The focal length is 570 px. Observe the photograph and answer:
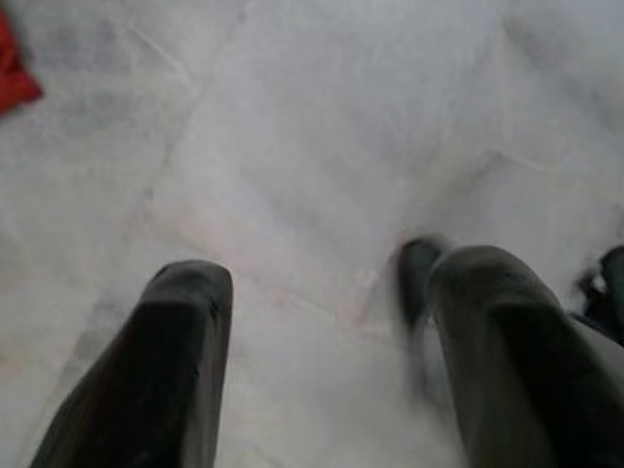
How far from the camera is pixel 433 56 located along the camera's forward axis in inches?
24.29

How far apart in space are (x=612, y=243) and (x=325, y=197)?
319 millimetres

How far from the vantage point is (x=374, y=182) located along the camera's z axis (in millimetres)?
629

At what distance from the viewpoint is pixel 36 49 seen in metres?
0.627

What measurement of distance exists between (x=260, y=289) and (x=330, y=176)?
0.493ft

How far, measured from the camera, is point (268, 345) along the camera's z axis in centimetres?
65.1

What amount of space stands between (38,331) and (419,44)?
0.542 m

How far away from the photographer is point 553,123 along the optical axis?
2.037ft

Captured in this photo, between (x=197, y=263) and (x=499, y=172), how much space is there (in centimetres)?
57.9

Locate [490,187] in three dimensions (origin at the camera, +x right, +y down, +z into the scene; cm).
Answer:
(19.5, -5.0, 62.7)

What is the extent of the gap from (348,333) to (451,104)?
0.277 m

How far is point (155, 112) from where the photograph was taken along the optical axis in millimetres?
630

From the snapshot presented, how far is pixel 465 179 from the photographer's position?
2.056ft

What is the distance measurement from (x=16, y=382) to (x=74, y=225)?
0.203m

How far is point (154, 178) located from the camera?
0.637 metres

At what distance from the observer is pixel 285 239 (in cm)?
64.0

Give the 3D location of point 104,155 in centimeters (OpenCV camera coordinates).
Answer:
(-23.5, -8.8, 63.6)

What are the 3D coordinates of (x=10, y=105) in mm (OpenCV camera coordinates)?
(-335, -143, 620)
